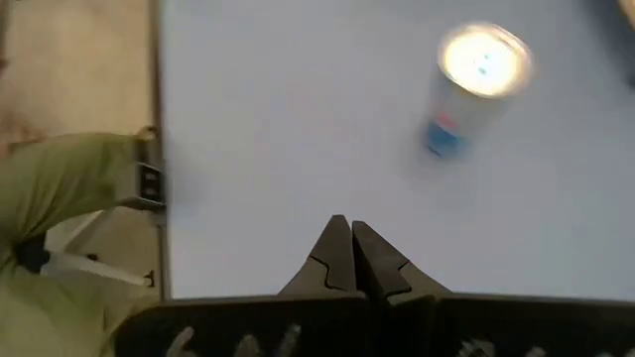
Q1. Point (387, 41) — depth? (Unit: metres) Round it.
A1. 0.39 metres, roughly.

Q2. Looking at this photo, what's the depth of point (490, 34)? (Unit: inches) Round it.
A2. Estimated at 9 inches.

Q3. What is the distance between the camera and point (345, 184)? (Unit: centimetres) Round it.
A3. About 35 centimetres from the camera.

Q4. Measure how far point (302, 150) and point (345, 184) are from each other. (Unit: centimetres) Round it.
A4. Estimated: 7 centimetres.

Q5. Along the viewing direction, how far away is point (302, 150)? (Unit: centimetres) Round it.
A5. It's 37 centimetres away.

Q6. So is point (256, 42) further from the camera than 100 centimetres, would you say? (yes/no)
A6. no

